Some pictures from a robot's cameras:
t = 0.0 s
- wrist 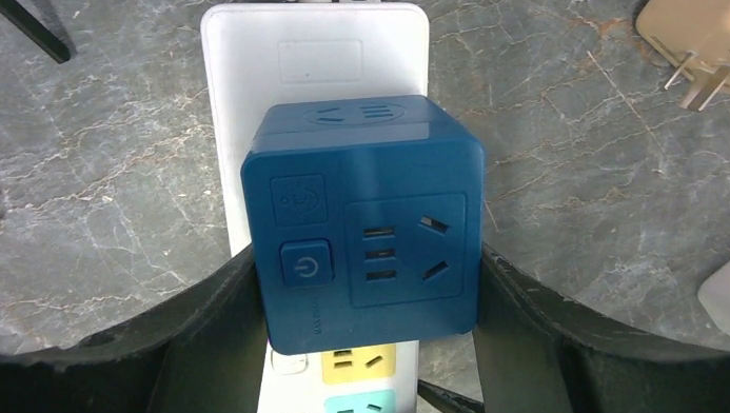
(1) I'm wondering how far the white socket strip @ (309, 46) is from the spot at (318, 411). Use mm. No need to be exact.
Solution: 161
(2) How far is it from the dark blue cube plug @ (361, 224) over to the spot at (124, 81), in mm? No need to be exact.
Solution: 125
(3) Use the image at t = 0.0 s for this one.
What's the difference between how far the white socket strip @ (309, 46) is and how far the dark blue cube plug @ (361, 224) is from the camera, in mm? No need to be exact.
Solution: 37
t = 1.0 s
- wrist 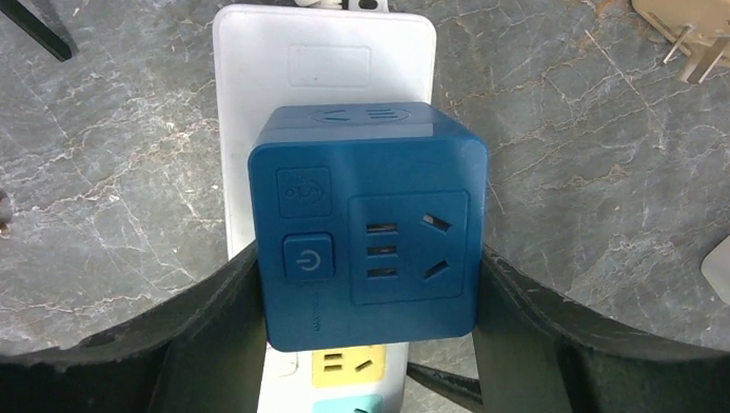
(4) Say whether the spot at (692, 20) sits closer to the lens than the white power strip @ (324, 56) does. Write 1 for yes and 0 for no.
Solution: 0
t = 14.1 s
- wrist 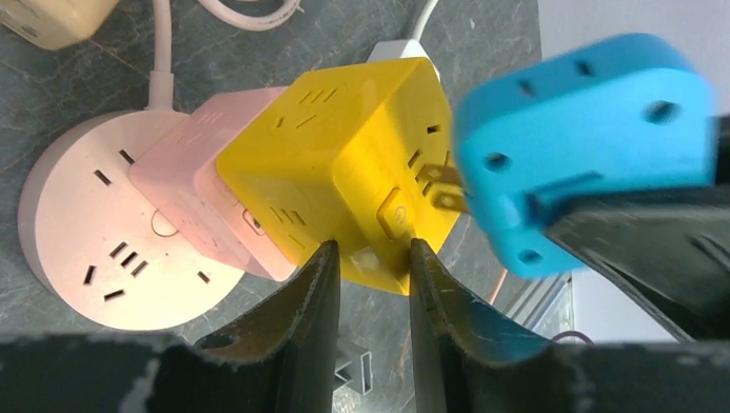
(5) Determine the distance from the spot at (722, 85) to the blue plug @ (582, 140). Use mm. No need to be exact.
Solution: 492
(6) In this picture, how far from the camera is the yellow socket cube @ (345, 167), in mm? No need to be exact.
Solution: 125
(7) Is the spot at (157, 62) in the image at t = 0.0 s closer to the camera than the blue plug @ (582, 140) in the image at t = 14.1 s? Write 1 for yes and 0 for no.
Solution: 0
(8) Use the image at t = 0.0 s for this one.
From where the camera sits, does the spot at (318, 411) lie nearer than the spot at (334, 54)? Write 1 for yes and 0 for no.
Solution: 0
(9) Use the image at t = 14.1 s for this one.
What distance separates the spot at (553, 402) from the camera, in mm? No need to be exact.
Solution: 35
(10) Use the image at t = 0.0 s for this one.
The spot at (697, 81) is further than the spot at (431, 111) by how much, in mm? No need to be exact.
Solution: 57
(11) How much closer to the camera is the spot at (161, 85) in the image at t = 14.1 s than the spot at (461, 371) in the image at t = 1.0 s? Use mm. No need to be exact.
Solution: 54
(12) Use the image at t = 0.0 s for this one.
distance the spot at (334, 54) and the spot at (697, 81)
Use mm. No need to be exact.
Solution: 162
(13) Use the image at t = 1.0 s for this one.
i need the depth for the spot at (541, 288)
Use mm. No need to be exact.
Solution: 100
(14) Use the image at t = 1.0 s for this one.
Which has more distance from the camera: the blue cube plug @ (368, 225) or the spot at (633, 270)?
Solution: spot at (633, 270)
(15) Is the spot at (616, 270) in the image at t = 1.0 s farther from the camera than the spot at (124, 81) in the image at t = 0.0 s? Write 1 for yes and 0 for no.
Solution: 1
